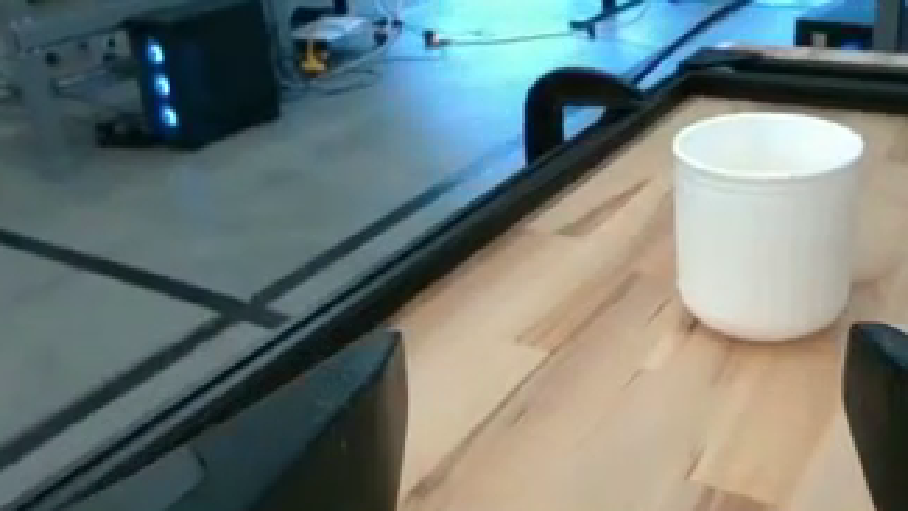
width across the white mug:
8.2 centimeters
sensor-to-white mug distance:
39.8 centimeters
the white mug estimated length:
11.6 centimeters
